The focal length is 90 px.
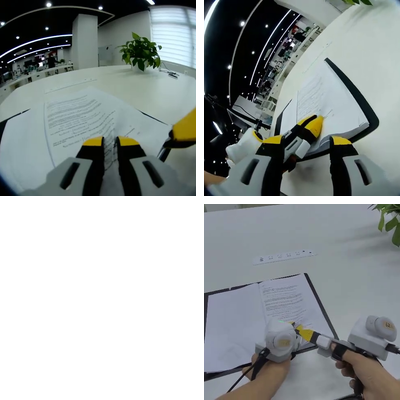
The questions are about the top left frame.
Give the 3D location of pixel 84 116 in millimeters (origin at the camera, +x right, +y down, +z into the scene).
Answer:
(-29, 37, 173)

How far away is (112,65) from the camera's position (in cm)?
308.3

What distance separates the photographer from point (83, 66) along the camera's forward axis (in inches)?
102.93

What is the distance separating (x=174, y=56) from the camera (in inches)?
49.57

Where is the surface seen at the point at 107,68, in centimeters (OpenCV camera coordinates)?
(10.8, -34.4, 93.9)

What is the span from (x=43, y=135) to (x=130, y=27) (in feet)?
10.530

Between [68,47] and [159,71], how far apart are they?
7.082 meters

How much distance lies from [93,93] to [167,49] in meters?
2.326

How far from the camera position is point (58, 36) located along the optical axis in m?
3.532

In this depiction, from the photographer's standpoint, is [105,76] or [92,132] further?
[105,76]

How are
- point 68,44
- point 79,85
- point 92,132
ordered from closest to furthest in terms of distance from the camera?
point 92,132
point 79,85
point 68,44

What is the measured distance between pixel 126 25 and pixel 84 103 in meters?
3.236

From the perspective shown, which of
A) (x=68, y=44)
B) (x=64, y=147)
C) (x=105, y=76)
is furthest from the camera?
(x=68, y=44)

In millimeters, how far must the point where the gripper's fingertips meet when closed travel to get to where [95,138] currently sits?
29

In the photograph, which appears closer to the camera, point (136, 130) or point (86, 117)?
point (136, 130)

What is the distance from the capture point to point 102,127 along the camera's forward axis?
13.9cm

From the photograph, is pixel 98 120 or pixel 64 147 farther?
pixel 98 120

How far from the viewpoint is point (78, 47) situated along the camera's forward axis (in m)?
2.288

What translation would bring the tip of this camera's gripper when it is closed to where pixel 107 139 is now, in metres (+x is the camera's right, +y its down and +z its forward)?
(-0.007, 0.003, 0.003)

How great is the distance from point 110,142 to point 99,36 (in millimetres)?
4378

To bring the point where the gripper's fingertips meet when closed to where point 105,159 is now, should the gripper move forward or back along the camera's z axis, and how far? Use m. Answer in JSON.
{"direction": "back", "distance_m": 0.028}

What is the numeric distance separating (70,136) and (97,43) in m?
3.073

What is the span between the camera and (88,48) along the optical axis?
96.58 inches

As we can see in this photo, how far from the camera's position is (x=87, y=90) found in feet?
0.998

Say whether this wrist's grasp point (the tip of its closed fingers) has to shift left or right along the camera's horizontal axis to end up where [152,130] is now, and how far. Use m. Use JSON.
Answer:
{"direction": "right", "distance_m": 0.069}

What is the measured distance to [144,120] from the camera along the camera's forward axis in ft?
0.460

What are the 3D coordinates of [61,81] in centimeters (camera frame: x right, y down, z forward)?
(-23.3, -10.1, 50.8)
